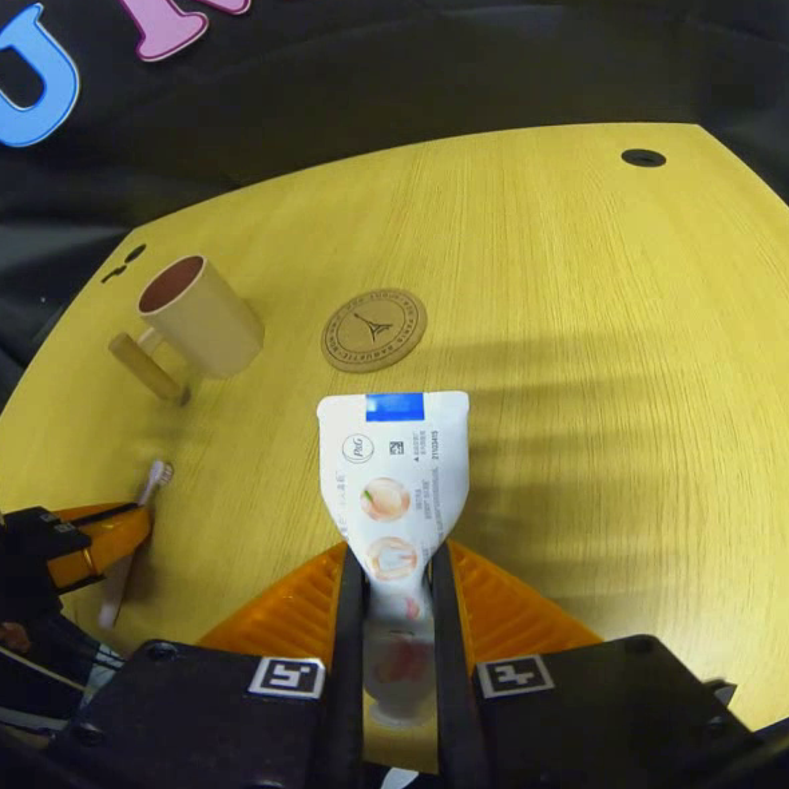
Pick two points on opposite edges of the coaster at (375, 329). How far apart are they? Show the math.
True size ≈ 9.4 cm
Edge pixels: (324, 355), (421, 306)
Size in pixels = sqrt((421 - 324)^2 + (355 - 306)^2) = 109 px
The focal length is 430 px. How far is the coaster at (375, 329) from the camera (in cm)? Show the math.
Depth = focal length * true size / size in pixels = 430 * 9.4 / 109 = 37.1 cm
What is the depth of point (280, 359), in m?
0.377
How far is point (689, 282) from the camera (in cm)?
27.6
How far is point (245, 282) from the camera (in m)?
0.481
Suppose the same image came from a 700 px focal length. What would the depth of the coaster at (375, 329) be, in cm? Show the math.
Depth = focal length * true size / size in pixels = 700 * 9.4 / 109 = 60.4 cm
